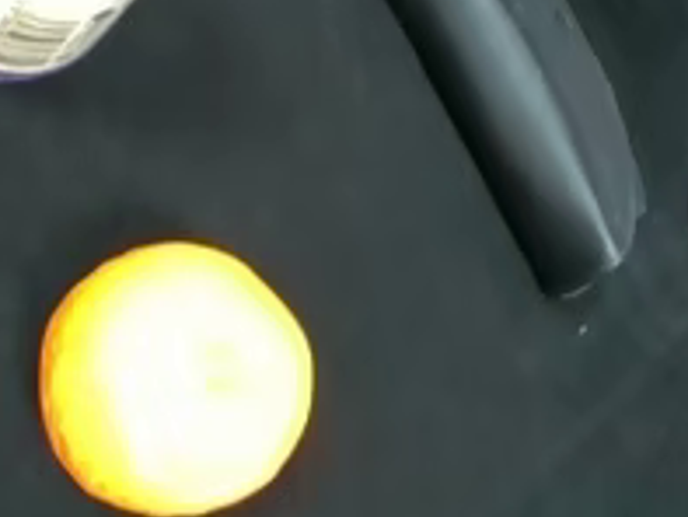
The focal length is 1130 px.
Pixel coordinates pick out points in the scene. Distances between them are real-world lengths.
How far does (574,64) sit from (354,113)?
8.7 cm

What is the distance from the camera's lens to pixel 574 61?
0.426 m

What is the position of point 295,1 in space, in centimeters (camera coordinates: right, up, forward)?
(-1.8, 9.0, 39.5)

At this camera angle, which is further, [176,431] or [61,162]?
[61,162]

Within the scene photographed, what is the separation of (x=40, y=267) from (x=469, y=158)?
173 mm

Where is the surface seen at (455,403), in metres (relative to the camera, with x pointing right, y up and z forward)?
(0.036, -0.048, 0.391)

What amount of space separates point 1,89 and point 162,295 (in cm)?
8.8

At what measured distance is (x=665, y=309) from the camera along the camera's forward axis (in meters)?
0.462

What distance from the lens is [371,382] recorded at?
373mm

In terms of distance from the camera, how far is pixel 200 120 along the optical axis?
14.21 inches

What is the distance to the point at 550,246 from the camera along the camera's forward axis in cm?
41.3

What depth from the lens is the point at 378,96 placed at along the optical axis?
40.6 cm

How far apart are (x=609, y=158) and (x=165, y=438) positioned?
21.1cm

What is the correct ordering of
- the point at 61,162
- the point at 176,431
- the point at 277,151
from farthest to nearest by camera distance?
the point at 277,151, the point at 61,162, the point at 176,431

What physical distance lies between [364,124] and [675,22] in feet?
0.617

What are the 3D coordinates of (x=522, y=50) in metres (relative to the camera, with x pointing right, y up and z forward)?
(0.061, 0.073, 0.405)

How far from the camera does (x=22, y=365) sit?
310mm

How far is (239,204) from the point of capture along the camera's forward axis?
362 mm

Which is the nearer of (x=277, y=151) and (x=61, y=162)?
(x=61, y=162)

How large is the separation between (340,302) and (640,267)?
14.4 centimetres

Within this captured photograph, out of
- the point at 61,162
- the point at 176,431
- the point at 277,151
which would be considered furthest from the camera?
the point at 277,151

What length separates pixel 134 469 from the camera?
0.287 meters

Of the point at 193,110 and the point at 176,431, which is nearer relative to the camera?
the point at 176,431
